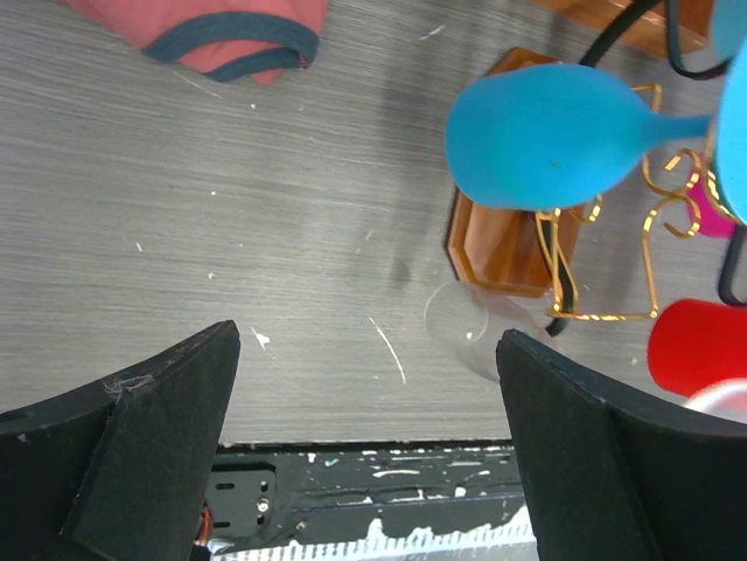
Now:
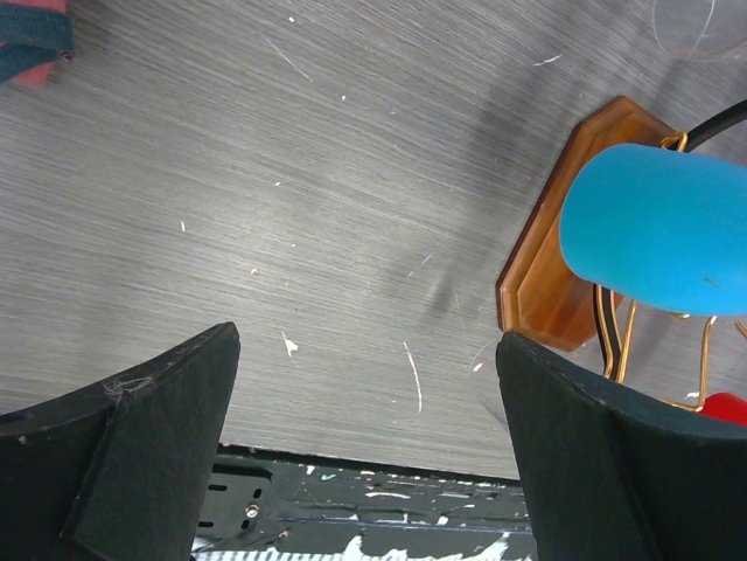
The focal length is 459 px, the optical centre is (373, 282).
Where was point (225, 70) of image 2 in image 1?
[144, 105]
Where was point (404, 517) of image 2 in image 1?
[419, 493]
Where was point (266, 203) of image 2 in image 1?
[207, 212]
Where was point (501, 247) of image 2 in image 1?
[439, 210]
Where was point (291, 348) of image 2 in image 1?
[263, 341]
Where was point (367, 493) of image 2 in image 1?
[374, 474]
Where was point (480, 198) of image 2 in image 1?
[404, 168]
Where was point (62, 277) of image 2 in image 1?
[45, 311]
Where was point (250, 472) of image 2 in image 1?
[253, 467]
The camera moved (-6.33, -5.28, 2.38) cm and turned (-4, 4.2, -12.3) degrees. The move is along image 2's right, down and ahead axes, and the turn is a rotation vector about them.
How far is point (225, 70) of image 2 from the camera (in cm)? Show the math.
Match in image 1: (144, 105)
Lens distortion: small
Without the rotation = (144, 105) rotated by (4, -4.2, 12.3) degrees = (142, 7)
Disparity in x = 142 − 225 = -83 px
Pixels from centre = 142 − 373 = -231 px
Depth = (focal length × move right − pixels from centre × move ahead) / disparity = (459 × (-6.33) − (-231) × 2.38) / (-83) = (-2905.47 − (-549.78)) / (-83) = -2355.69 / (-83) = 28.4 cm
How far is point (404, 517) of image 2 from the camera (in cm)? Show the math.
Match in image 1: (419, 493)
Lens distortion: small
Without the rotation = (419, 493) rotated by (4, -4.2, 12.3) degrees = (343, 457)
Disparity in x = 343 − 404 = -61 px
Pixels from centre = 343 − 373 = -30 px
Depth = (focal length × move right − pixels from centre × move ahead) / disparity = (459 × (-6.33) − (-30) × 2.38) / (-61) = (-2905.47 − (-71.4)) / (-61) = -2834.07 / (-61) = 46.5 cm
